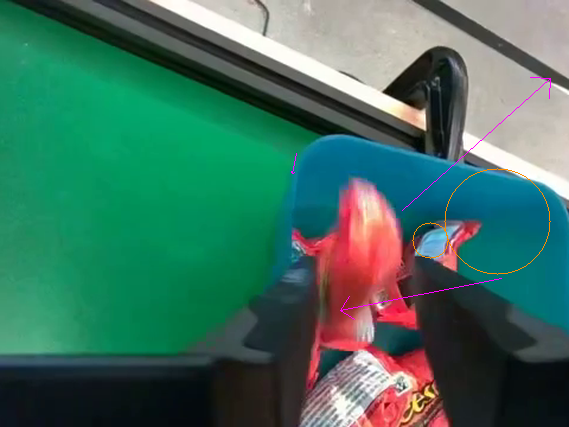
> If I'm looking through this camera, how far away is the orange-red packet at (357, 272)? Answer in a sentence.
Its depth is about 4.8 inches.
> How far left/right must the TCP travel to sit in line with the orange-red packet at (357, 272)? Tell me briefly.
Best guess: 0.2 inches left.
